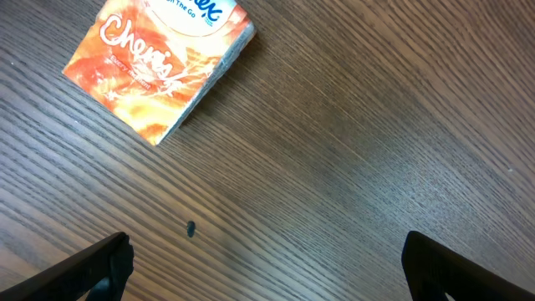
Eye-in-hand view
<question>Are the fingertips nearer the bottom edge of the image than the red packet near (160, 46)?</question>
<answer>Yes.</answer>
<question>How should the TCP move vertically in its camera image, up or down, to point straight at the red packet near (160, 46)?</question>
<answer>In this camera frame, the fingers aim at the red packet once they move up.</answer>
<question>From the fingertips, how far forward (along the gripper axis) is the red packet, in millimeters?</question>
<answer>In the gripper's forward direction, the gap from the tips to the red packet measures 52mm.</answer>
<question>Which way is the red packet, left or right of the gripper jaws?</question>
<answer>With respect to the fingers, the red packet is located on the left.</answer>
